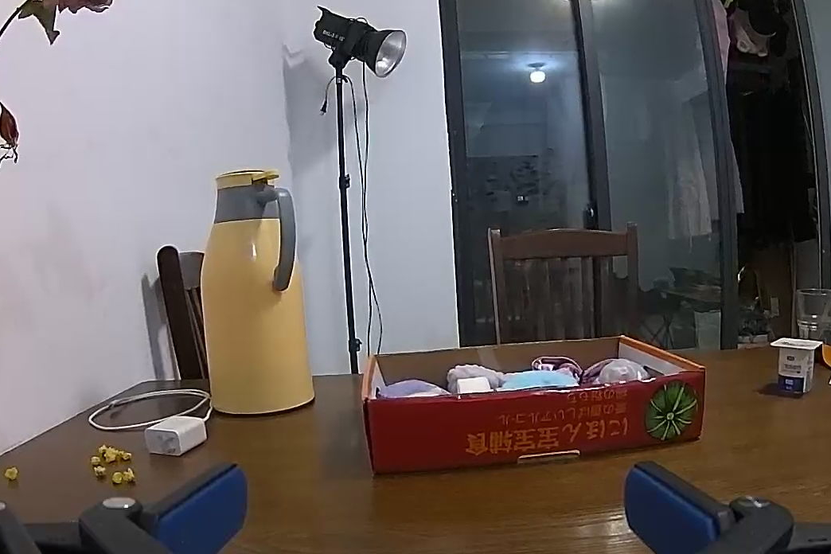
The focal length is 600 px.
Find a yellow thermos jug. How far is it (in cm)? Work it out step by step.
Position in the image: (252, 299)
Edges: (201, 298), (302, 287)
Size in pixels = √((302 - 201)² + (298 - 287)²) = 102 px
Actual size ≈ 13.2 cm
Distance from the camera = focal length · actual size / size in pixels = 600 · 13.2 / 102 = 77.6 cm
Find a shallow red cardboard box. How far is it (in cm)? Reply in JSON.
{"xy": [536, 435], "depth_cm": 52.4}
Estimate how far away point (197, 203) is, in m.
1.275
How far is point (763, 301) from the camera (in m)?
3.119
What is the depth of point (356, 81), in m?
2.093
